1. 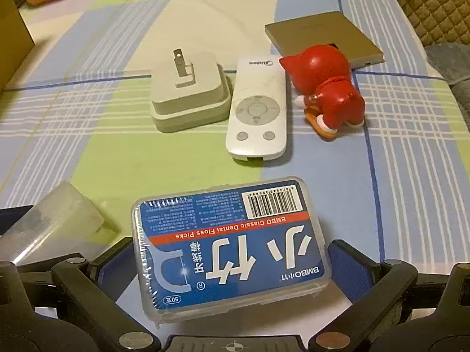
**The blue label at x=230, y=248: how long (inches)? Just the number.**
2.7

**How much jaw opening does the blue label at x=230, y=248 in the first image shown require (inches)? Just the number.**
1.7

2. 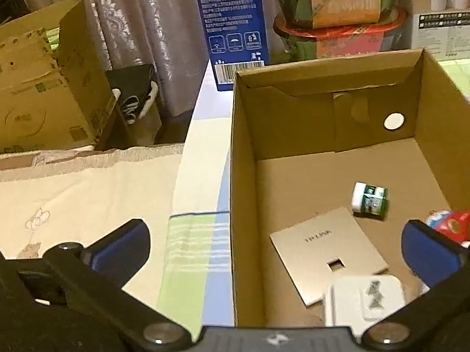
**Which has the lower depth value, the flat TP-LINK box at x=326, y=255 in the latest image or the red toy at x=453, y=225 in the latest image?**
red toy

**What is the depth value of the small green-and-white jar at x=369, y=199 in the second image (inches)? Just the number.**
14.7

